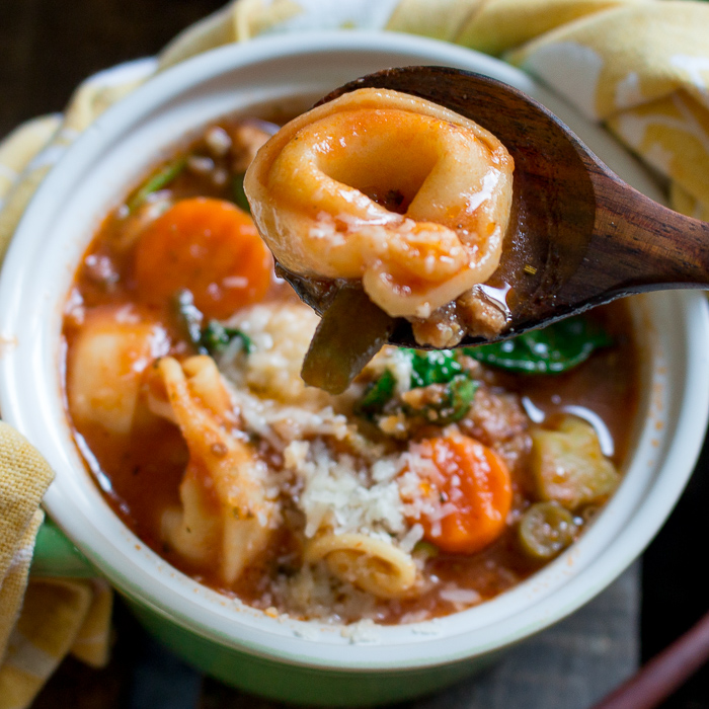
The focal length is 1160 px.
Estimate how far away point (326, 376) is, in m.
0.174
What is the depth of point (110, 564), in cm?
18.9
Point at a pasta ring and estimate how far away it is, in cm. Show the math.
Position in the image: (384, 199)
Edge pixels: (248, 170), (505, 223)
Size in the image = sqrt((505 - 248)^2 + (223 - 170)^2) = 262 px
Actual size: about 3.9 cm
Depth = focal length * actual size / size in the image = 1160 * 3.9 / 262 = 17.3 cm
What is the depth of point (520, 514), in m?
0.216
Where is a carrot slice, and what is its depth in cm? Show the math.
Position in the image: (203, 257)
Edge pixels: (136, 248), (271, 266)
Size in the image = sqrt((271 - 136)^2 + (266 - 248)^2) = 136 px
Actual size: about 2.7 cm
Depth = focal length * actual size / size in the image = 1160 * 2.7 / 136 = 23.0 cm
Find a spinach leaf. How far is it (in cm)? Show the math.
Position in the image: (545, 347)
Edge pixels: (465, 353), (610, 336)
Size in the image = sqrt((610 - 465)^2 + (353 - 336)^2) = 146 px
Actual size: about 2.8 cm
Depth = focal length * actual size / size in the image = 1160 * 2.8 / 146 = 22.2 cm
